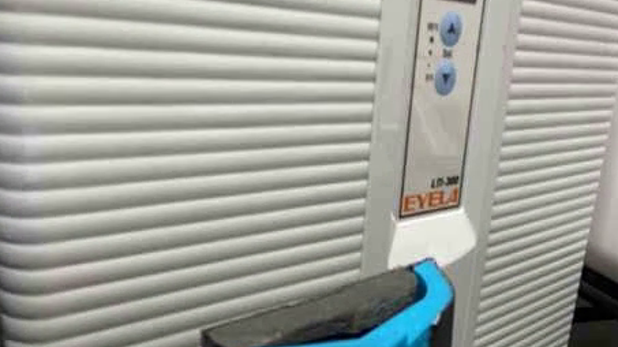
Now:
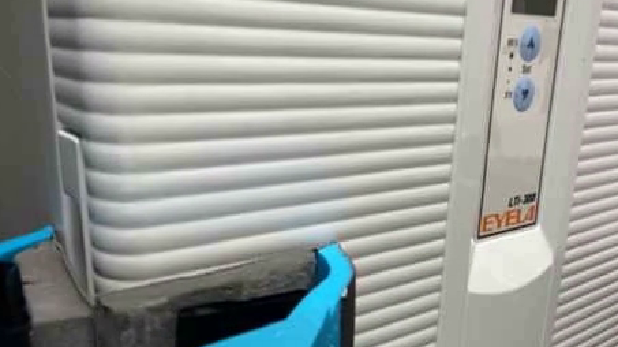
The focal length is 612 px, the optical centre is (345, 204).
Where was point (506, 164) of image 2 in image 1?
[428, 146]
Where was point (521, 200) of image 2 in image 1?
[444, 182]
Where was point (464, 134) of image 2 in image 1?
[383, 115]
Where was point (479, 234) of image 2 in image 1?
[401, 213]
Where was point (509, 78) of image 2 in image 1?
[429, 61]
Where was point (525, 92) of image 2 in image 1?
[447, 76]
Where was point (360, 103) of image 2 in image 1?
[274, 78]
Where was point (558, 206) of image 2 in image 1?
[481, 190]
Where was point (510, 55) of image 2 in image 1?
[431, 39]
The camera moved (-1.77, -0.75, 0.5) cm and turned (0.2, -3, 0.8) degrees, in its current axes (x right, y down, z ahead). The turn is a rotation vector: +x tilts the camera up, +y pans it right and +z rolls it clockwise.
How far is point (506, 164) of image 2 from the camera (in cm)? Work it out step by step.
In image 1: (428, 146)
Lens distortion: small
With the camera's turn undone = (428, 146) rotated by (-0.2, 3, -0.8) degrees = (460, 146)
Parallax in x = 460 - 506 = -46 px
Pixels from centre = 460 - 345 = 115 px
Depth = (focal length · move right - pixels from centre · move ahead) / parallax = (612 · (-1.77) - 115 · 0.5) / (-46) = (-1083.24 - 57.5) / (-46) = -1140.74 / (-46) = 24.8 cm
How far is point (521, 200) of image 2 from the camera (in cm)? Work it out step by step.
In image 1: (444, 182)
Lens distortion: small
With the camera's turn undone = (444, 182) rotated by (-0.2, 3, -0.8) degrees = (477, 182)
Parallax in x = 477 - 521 = -44 px
Pixels from centre = 477 - 345 = 132 px
Depth = (focal length · move right - pixels from centre · move ahead) / parallax = (612 · (-1.77) - 132 · 0.5) / (-44) = (-1083.24 - 66) / (-44) = -1149.24 / (-44) = 26.1 cm
